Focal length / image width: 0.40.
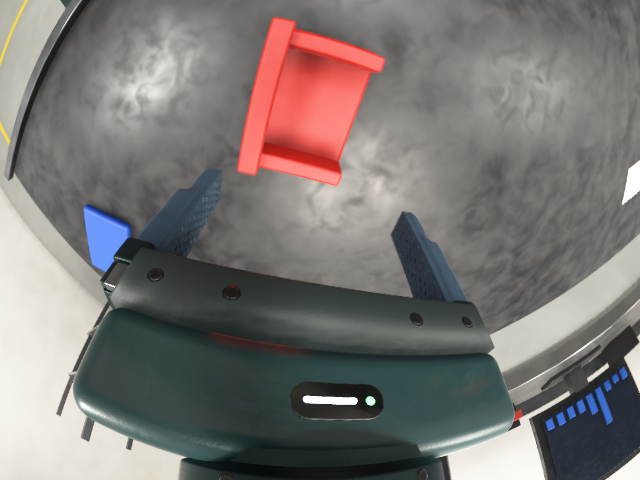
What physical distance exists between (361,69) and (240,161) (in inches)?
5.18

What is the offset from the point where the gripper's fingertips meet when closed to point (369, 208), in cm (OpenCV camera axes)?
(6.0, -1.4, 13.1)

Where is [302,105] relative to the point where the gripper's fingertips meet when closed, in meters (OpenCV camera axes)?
(-0.011, -0.098, 0.055)

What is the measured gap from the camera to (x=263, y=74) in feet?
0.509

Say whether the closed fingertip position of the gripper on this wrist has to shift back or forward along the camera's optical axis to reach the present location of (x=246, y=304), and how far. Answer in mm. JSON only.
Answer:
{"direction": "back", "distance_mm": 94}

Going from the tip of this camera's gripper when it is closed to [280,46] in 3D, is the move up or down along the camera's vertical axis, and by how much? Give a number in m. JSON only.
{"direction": "up", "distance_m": 0.114}

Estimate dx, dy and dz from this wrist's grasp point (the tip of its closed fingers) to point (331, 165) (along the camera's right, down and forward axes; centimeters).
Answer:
(1.5, -4.5, 7.0)

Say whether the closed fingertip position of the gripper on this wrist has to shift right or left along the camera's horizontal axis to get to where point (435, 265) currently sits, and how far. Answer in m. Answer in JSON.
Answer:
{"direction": "right", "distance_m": 0.061}

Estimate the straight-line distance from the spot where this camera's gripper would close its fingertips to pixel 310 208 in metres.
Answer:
0.131

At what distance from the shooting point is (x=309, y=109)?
0.208 m

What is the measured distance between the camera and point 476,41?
16.3cm

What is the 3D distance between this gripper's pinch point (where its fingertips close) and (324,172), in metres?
0.071

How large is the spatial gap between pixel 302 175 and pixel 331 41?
11.3cm

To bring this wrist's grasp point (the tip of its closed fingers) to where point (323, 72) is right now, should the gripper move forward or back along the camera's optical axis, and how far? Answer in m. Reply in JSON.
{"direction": "forward", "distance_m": 0.037}

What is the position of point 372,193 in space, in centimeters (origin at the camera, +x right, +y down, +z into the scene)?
(5.7, -5.1, 27.1)

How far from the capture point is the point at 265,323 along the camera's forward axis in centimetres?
5.4

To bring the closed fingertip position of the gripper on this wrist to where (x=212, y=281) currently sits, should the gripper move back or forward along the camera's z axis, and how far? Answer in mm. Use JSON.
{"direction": "back", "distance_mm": 92}

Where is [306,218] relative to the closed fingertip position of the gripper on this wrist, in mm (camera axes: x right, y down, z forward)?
(-11, -3, 138)

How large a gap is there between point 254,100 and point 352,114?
0.297 ft

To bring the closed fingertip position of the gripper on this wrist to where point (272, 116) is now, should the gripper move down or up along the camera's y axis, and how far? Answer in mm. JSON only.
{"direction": "up", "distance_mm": 90}
